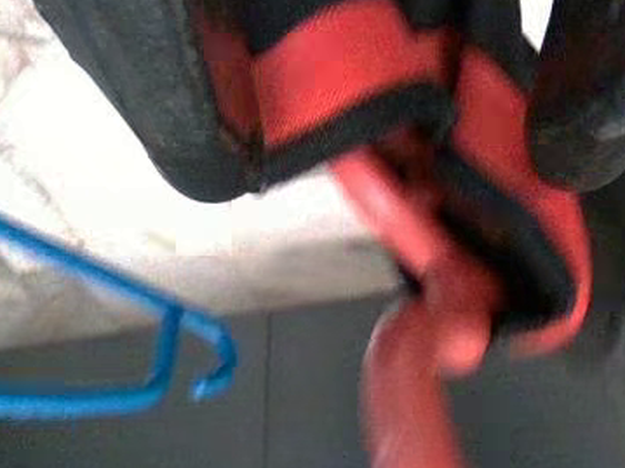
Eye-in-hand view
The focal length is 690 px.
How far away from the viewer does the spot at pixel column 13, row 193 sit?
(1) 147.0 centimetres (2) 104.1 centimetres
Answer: (2)
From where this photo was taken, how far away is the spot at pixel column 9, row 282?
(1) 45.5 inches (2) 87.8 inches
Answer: (1)
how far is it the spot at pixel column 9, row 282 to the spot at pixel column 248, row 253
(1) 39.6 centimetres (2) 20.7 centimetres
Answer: (1)
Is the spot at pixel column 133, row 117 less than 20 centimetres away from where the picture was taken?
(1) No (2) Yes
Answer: (2)
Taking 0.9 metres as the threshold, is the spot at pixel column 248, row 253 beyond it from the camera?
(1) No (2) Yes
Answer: (2)
